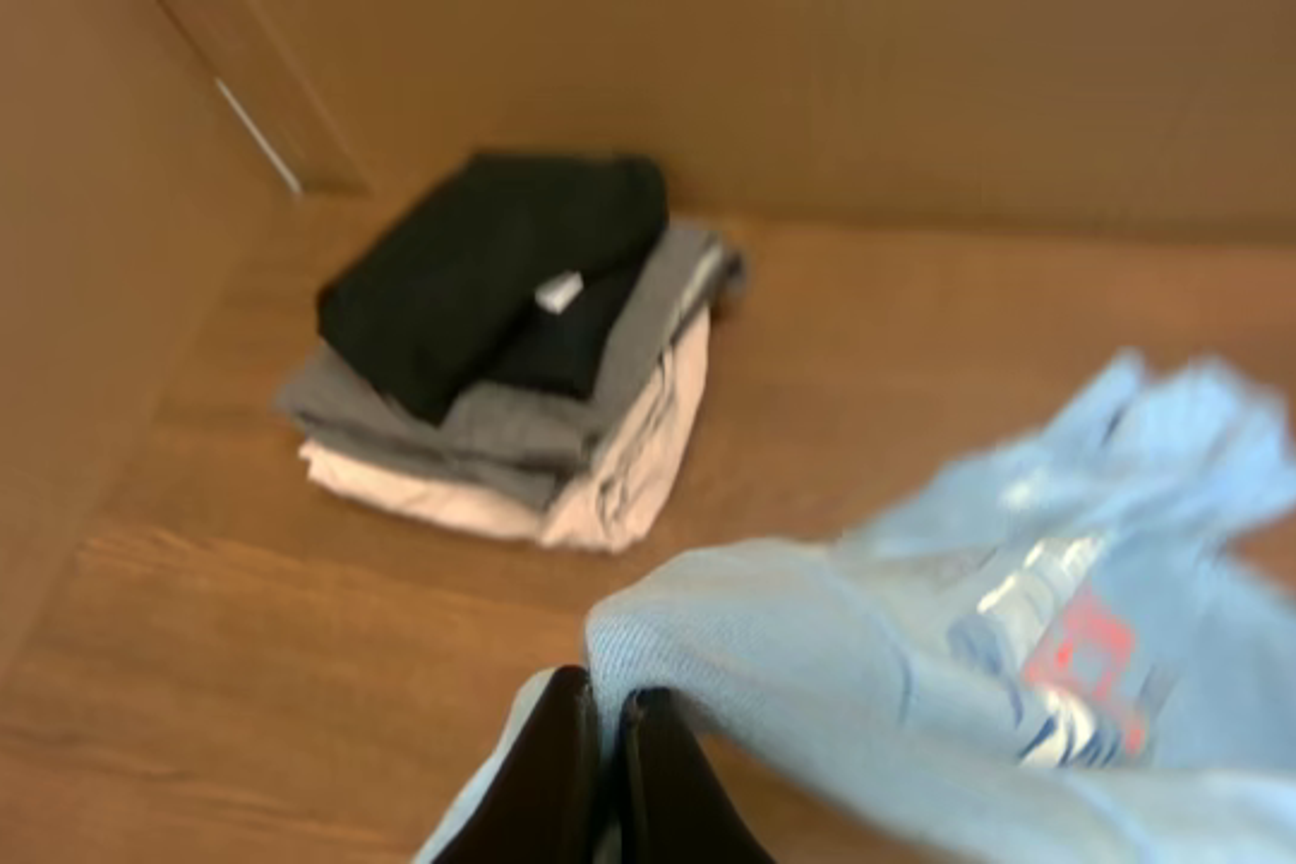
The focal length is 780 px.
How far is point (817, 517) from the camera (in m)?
0.547
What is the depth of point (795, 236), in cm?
66.7
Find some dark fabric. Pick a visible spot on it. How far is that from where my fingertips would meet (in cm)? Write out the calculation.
Where the fingertips would meet: pixel (608, 709), depth ≈ 9.5 cm
Dark fabric: pixel (524, 219), depth ≈ 52.3 cm
Ahead = object depth - fingertip depth = 52.3 - 9.5 = 42.8 cm
Right of the fingertips ≈ -6.0 cm
Down from the fingertips ≈ -17.7 cm
Distance = √(ahead² + right² + down²) = √(42.8² + (-6.0)² + (-17.7)²) = 46.7 cm
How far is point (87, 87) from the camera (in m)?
0.596
